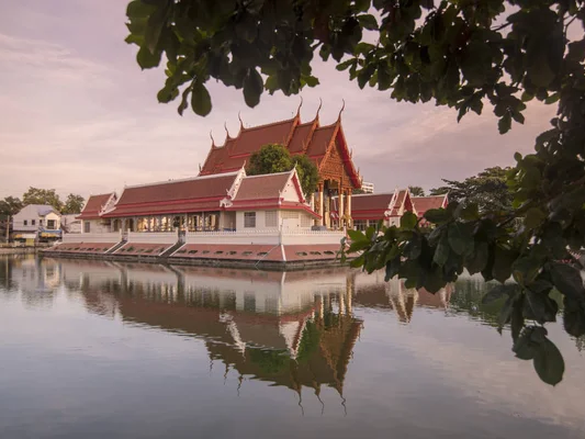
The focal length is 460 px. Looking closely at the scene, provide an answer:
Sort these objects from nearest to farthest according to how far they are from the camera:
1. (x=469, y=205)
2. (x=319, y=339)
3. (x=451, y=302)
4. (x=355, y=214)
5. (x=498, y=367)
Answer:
(x=469, y=205)
(x=498, y=367)
(x=319, y=339)
(x=451, y=302)
(x=355, y=214)

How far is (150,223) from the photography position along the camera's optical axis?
33444mm

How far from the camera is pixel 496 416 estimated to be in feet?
14.6

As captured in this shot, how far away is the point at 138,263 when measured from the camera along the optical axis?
2589 centimetres

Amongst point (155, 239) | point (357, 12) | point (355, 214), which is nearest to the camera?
point (357, 12)

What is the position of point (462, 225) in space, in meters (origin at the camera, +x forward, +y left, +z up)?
(1.86, -0.69, -0.02)

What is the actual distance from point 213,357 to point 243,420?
6.96ft

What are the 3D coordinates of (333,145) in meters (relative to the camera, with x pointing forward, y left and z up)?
(30.27, -2.69, 4.91)

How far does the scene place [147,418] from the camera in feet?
14.5

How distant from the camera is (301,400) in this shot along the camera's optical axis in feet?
16.0

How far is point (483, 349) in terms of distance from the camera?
22.3 feet

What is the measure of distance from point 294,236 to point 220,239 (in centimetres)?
470

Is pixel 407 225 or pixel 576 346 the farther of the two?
pixel 576 346

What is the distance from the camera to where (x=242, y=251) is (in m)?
23.5

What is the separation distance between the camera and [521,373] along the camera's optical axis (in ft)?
18.7

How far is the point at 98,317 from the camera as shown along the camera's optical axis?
952 centimetres

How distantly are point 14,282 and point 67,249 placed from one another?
18.7m

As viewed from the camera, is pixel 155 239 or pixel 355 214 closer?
pixel 155 239

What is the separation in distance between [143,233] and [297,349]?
2548cm

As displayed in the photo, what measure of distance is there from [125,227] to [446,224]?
3532 cm

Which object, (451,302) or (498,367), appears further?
(451,302)

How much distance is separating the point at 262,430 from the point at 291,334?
3742mm

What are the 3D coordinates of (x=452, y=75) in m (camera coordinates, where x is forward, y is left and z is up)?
(2.14, -0.75, 0.68)
